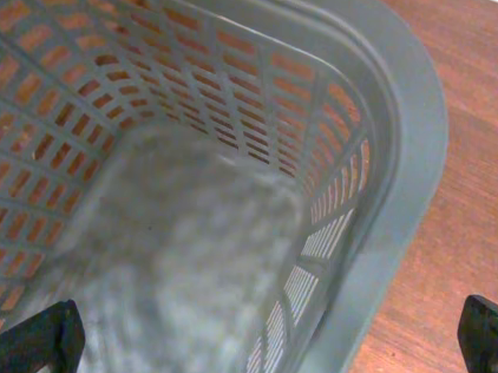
### Does the grey basket at pixel 53,58 appear on the left or right relative to the tool tip?
Left.

### camera image wise should i go up or down to be aiming at the grey basket at pixel 53,58
Up.

### Does the TCP fall short of the grey basket at pixel 53,58 after 5 inches along its heading? Write 1 for yes and 0 for no.
1

